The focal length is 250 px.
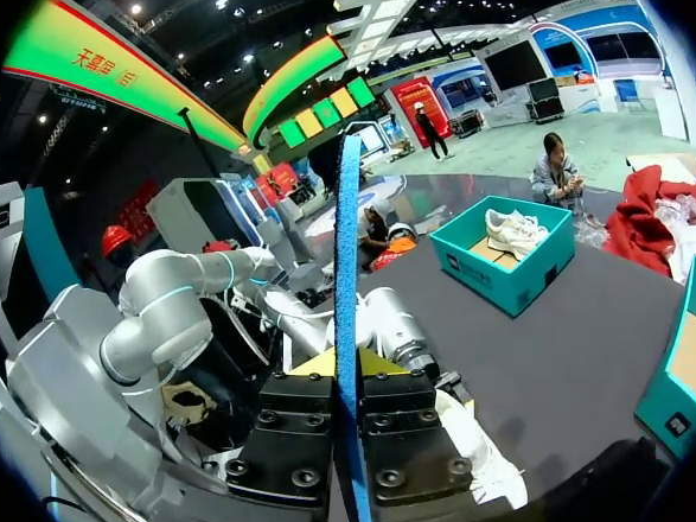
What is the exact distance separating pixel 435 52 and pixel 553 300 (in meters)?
10.291

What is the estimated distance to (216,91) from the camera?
564.8 cm

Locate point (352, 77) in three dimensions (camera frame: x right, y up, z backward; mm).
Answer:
(178, 6239, -6922)

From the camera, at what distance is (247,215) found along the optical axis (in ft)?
21.665

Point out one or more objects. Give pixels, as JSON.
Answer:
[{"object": "insole", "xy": [346, 280]}, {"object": "shoe", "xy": [478, 452]}]

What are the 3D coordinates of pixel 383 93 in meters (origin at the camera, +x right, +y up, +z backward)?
(1.234, 5.741, -7.175)

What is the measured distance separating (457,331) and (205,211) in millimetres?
5507

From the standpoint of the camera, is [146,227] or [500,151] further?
[146,227]

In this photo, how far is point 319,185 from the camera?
8.182 m

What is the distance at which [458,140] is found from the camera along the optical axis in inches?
259.98

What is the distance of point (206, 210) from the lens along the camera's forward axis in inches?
189.40

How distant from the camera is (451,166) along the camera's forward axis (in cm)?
474.4

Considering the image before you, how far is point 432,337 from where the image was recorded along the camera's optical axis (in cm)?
61.7

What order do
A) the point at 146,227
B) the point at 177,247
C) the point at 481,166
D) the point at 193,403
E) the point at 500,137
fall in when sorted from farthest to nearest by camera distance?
the point at 146,227, the point at 500,137, the point at 177,247, the point at 481,166, the point at 193,403

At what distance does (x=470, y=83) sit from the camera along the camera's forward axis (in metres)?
6.249

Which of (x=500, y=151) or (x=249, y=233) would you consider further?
(x=249, y=233)

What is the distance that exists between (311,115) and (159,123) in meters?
4.862

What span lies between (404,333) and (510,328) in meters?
0.266
